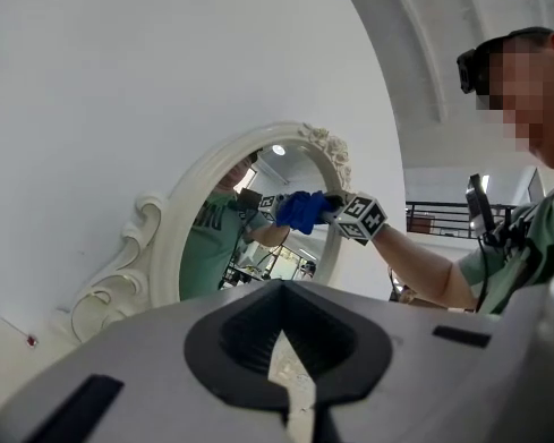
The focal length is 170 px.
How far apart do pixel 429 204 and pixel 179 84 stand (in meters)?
4.914

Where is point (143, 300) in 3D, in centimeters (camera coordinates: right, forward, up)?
(-22.3, 24.1, -14.1)

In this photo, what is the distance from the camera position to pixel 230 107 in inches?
12.02

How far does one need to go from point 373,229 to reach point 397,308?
11.83 inches

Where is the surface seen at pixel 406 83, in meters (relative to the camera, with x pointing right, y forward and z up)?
(3.315, 2.828, 3.393)

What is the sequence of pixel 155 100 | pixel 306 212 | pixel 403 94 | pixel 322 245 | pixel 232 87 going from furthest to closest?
1. pixel 403 94
2. pixel 322 245
3. pixel 306 212
4. pixel 232 87
5. pixel 155 100

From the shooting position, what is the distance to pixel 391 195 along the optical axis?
3.511 feet

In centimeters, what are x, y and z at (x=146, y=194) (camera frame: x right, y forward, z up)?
(-21.4, 24.1, 3.9)

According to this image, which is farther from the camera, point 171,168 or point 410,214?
point 410,214

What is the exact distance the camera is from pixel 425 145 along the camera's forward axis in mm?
3553

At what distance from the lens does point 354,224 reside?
1.084ft

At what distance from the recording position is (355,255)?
71.4 cm

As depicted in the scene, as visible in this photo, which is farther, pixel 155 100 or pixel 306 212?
pixel 306 212

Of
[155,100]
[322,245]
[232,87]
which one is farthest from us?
[322,245]

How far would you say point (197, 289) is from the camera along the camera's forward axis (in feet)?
1.119

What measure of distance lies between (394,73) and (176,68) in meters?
5.301

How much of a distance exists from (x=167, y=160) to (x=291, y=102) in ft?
1.155

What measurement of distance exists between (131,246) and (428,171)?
19.951 ft

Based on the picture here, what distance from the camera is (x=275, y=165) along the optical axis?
42.4 centimetres

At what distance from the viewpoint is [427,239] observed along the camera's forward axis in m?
2.807

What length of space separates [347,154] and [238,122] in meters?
0.352

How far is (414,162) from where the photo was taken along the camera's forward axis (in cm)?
397.0

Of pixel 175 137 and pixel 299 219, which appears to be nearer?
pixel 175 137
